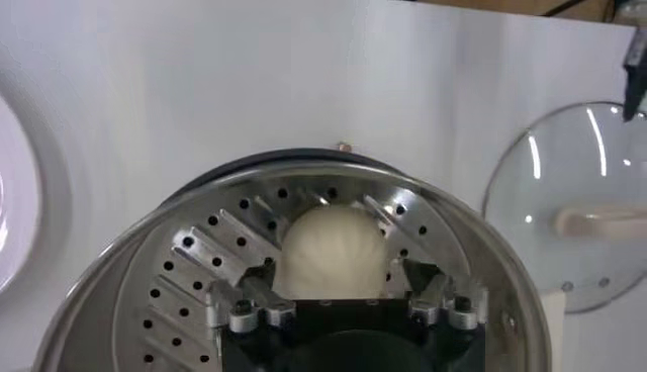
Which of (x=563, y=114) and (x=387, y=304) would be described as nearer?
(x=387, y=304)

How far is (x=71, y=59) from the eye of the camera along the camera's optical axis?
0.33 metres

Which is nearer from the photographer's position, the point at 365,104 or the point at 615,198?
the point at 365,104

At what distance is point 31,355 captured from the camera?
378mm

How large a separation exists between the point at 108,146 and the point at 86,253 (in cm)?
12.3

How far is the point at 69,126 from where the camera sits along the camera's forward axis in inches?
13.38

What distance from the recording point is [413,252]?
27.1cm

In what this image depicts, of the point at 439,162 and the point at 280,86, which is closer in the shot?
the point at 280,86

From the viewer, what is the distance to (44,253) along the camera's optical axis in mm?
360

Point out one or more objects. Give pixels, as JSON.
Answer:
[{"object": "baozi", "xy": [334, 250]}]

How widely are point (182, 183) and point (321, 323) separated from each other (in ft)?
0.92

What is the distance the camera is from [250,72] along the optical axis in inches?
13.98

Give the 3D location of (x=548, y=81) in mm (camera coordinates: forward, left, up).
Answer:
(407, -274, 137)

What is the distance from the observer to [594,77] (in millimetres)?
413

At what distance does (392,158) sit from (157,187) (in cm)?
26.8

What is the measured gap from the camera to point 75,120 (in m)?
0.34

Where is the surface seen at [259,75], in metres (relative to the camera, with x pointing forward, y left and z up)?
(0.357, 0.072, 0.125)
